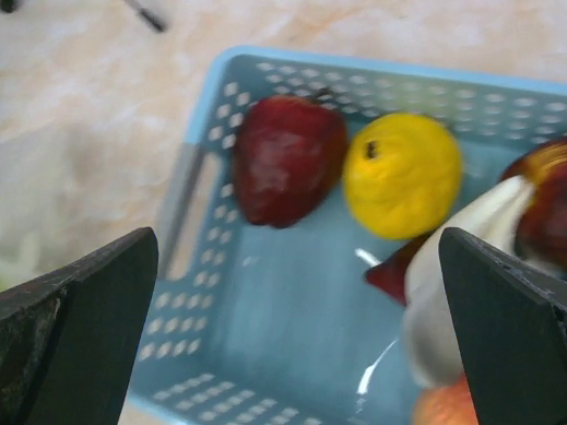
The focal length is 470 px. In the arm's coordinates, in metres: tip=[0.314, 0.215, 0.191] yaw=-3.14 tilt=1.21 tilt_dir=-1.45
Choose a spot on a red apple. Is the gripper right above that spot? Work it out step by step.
Red apple: at (292, 137)
Spot straight below the gripper: (377, 283)
Error right in the image: about -0.037 m
Error up in the image: about 0.078 m
Image right, in the arm's axes = (cos(yaw), sin(yaw)) = (cos(-3.14), sin(-3.14)) = (-1.000, -0.002)
Image up, in the arm's axes = (-sin(yaw), cos(yaw)) = (0.002, -1.000)
Move = error right * image right + error up * image up = -0.037 * (-1.000, -0.002) + 0.078 * (0.002, -1.000) = (0.037, -0.078) m
New position = tip + move = (0.314, 0.215) + (0.037, -0.078) = (0.351, 0.137) m
Length of the move = sqrt(0.037^2 + (-0.078)^2) = 0.086 m
Lined up (within 0.02 m)? 0.086 >= 0.02, so no
